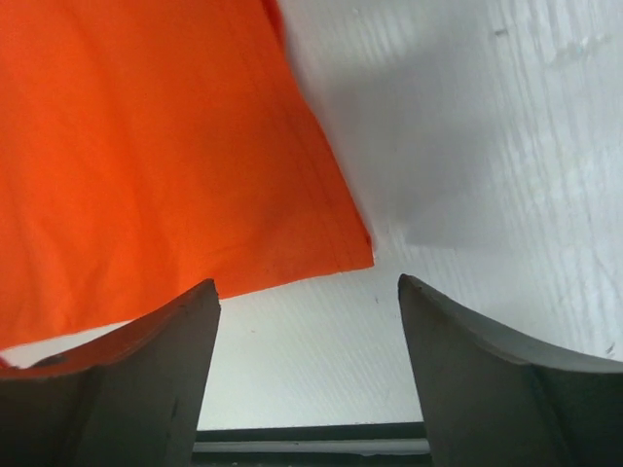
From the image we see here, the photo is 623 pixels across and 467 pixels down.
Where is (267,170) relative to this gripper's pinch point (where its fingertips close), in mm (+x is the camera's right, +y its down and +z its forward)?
(-18, -46, 18)

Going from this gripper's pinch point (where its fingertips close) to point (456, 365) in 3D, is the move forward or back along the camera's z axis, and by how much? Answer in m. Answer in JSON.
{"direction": "back", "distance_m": 0.059}

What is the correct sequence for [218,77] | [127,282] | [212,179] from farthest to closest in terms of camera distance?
[127,282], [212,179], [218,77]

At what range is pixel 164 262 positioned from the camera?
0.211m

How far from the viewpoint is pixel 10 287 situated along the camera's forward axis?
0.265 meters

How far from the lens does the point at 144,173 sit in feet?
0.612

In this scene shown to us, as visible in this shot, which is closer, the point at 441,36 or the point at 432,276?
the point at 441,36

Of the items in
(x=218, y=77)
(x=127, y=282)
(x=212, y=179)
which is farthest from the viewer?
(x=127, y=282)

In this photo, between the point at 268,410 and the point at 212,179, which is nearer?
the point at 212,179

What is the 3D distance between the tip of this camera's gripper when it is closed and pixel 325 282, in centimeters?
4.0

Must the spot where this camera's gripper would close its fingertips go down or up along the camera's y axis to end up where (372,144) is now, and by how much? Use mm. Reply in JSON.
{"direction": "up", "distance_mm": 54}

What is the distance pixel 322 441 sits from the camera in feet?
0.870

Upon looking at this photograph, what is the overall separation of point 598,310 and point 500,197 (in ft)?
0.219

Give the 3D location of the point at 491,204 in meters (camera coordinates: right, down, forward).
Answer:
(0.071, -0.012, 0.149)

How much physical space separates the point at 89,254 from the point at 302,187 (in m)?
0.146

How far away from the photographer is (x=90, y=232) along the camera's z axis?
216 mm

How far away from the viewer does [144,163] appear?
0.184 metres

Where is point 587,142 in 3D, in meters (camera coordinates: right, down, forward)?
(0.095, -0.032, 0.130)

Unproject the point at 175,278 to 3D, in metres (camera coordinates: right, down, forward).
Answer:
(-0.077, 0.024, 0.213)

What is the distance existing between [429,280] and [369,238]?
0.111 ft

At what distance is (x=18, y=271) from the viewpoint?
25.4 cm

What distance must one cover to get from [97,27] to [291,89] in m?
0.088

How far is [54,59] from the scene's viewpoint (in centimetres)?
17.1

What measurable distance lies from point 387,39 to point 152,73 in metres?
0.099

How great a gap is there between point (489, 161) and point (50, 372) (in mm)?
145

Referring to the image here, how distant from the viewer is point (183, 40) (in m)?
0.151

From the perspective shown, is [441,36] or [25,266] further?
[25,266]
